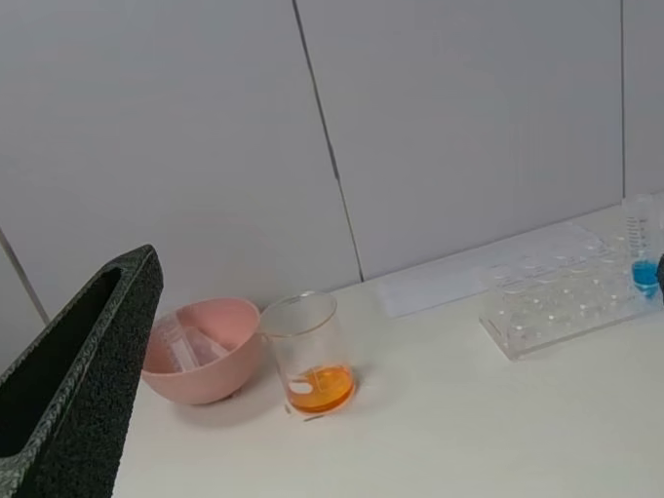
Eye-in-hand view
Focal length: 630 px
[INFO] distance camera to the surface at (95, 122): 72.3 cm
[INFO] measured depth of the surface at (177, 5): 68.9 cm
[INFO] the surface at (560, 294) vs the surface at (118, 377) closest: the surface at (118, 377)
